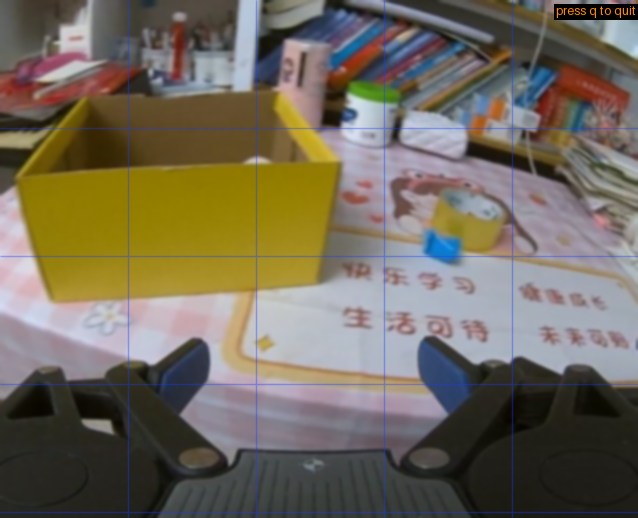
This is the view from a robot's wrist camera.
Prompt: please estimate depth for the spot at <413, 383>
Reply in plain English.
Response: 28.1 cm, roughly.

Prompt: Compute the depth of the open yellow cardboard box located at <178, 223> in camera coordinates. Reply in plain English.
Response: 27.2 cm.

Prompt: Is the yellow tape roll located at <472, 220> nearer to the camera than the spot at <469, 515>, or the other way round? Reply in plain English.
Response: Should be the spot at <469, 515>.

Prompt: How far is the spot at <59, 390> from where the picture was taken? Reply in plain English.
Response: It's about 7.5 cm away.

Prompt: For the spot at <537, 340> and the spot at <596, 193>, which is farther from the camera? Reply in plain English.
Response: It's the spot at <596, 193>.

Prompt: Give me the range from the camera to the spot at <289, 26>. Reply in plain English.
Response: About 66.7 cm.

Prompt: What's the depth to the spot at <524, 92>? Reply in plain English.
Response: It's 72.6 cm away.

